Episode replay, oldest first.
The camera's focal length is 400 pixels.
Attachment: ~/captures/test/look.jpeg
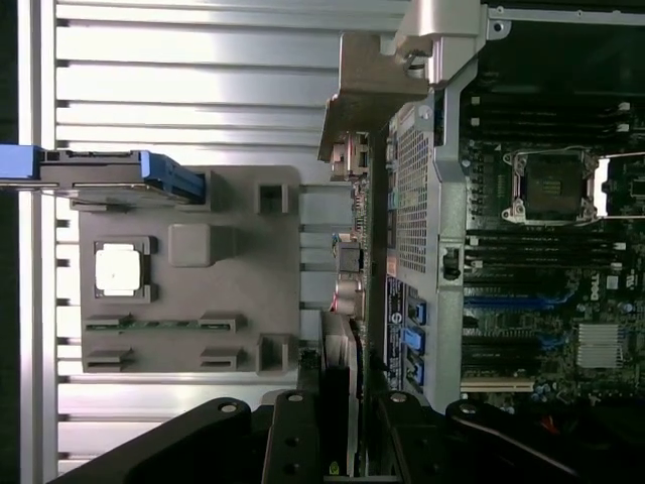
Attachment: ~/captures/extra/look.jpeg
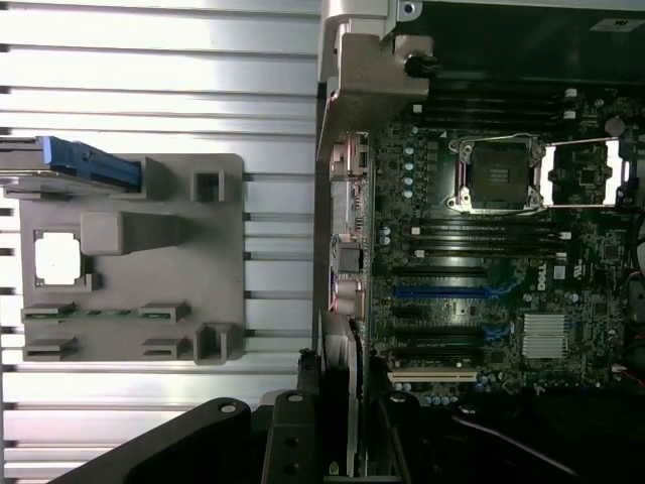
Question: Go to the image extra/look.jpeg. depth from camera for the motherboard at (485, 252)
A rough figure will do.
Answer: The camera sees the motherboard at (485, 252) at a depth of 15 inches.

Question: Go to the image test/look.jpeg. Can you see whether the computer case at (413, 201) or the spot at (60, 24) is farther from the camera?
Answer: Of the computer case at (413, 201) and the spot at (60, 24), the more distant from the viewpoint is the spot at (60, 24).

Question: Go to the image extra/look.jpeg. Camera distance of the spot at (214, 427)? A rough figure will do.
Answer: From the lens, the spot at (214, 427) is about 4 inches away.

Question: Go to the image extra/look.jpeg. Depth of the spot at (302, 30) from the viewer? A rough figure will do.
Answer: The depth of the spot at (302, 30) is 15 inches.

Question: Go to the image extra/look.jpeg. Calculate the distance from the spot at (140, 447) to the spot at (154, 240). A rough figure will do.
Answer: A straight line from the spot at (140, 447) to the spot at (154, 240) would be 10 inches long.

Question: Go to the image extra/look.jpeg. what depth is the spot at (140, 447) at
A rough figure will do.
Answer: Looking through the camera, the spot at (140, 447) is about 3 inches away.

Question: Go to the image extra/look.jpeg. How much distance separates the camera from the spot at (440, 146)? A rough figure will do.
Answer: Measured from the camera, the spot at (440, 146) is 15 inches away.

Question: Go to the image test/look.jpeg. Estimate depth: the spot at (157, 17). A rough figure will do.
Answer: Seen from the camera, the spot at (157, 17) lies at a depth of 16 inches.

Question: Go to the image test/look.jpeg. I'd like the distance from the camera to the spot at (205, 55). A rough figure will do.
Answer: The camera sees the spot at (205, 55) at a depth of 16 inches.

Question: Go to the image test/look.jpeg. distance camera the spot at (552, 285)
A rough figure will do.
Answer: Seen from the camera, the spot at (552, 285) lies at a depth of 16 inches.

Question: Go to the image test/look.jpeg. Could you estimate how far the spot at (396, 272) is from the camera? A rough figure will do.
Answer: The camera is separated from the spot at (396, 272) by 14 inches.

